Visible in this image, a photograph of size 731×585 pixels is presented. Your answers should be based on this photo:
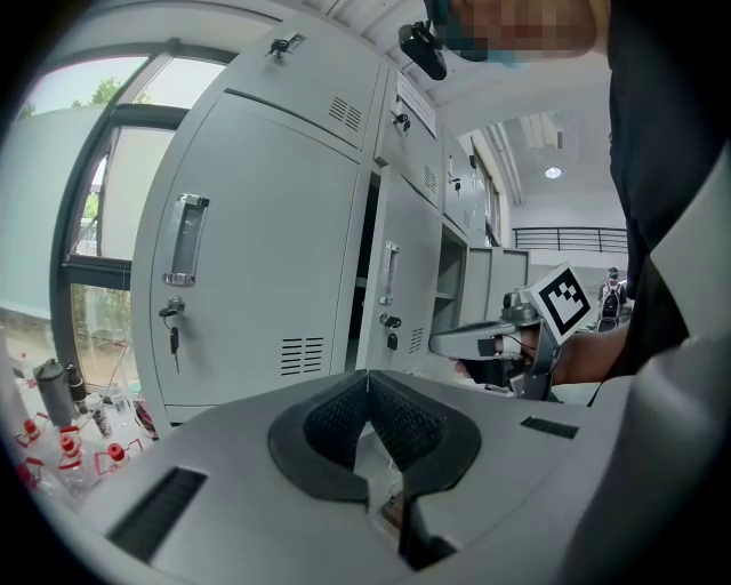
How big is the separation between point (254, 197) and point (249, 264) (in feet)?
0.30

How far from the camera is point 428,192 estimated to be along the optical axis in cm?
39.2

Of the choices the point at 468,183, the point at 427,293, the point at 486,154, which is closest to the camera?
the point at 427,293

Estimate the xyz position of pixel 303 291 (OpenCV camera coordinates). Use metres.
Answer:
(-0.095, 0.001, 0.250)

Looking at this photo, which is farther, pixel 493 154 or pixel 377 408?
pixel 493 154

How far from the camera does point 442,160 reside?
42.0 centimetres

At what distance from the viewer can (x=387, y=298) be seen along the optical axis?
0.30 metres

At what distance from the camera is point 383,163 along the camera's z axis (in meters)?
0.30

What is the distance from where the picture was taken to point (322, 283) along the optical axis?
267mm

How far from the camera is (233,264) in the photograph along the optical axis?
18.8 cm

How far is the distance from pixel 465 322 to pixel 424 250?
1.509ft

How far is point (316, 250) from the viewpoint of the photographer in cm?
25.4

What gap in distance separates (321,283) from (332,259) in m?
0.04

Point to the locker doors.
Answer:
[175, 333]

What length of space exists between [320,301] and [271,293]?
76 millimetres

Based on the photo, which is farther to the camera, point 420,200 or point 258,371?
point 420,200

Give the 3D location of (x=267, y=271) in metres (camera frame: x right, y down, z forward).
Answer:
(-0.135, -0.027, 0.216)

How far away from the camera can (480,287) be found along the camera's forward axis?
64.1 cm
